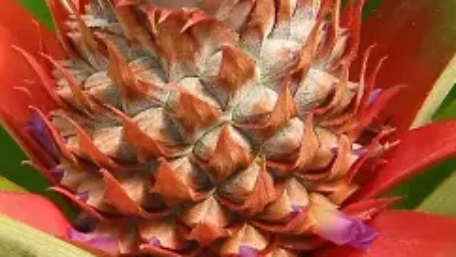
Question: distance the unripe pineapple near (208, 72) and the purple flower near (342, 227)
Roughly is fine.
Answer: 2 inches

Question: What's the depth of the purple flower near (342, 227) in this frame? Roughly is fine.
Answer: 13 inches

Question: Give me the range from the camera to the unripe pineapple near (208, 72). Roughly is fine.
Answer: 13 inches

